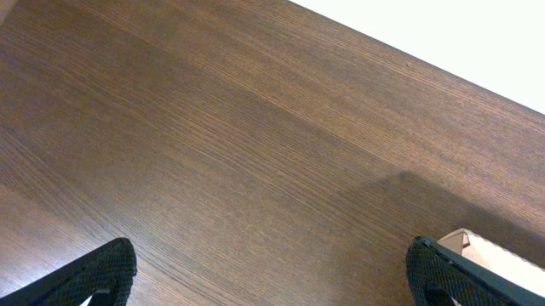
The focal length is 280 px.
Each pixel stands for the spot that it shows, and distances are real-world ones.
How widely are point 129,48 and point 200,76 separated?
12.0cm

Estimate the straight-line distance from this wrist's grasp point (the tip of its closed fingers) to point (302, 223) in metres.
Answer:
0.276

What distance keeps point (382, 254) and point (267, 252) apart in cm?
14.7

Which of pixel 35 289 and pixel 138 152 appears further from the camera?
pixel 138 152

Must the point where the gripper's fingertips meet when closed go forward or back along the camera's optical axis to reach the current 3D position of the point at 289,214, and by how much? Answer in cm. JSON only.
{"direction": "forward", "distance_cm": 26.9}

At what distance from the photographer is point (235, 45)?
400 mm

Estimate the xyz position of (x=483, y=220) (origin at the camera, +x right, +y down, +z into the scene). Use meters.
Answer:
(0.270, 0.086, 0.351)

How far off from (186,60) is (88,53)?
15.1 centimetres

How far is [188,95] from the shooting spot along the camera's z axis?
15.50 inches

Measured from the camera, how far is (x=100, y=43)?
412 millimetres

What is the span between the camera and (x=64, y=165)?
15.35 inches

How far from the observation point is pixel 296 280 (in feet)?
1.159

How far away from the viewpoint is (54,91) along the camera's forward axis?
15.98 inches

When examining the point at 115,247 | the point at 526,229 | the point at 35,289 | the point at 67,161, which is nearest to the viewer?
the point at 35,289

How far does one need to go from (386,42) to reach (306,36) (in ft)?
0.366

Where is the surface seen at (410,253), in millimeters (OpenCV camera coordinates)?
(47, 34, 94)

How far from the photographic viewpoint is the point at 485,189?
0.356m

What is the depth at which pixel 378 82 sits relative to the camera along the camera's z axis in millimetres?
382

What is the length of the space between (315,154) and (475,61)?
25.2 cm

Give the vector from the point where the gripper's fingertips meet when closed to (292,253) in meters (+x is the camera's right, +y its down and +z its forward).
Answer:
(0.026, 0.096, 0.263)

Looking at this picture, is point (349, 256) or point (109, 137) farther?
point (109, 137)

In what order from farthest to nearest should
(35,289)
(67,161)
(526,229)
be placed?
(67,161), (526,229), (35,289)

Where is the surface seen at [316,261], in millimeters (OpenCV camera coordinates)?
(55, 139, 355)

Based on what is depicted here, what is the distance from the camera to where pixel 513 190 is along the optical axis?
0.354 m

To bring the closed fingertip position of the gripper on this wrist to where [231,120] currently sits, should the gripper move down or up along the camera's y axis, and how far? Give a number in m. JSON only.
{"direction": "up", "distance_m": 0.081}

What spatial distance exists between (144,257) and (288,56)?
339mm

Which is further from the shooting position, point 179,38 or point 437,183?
point 179,38
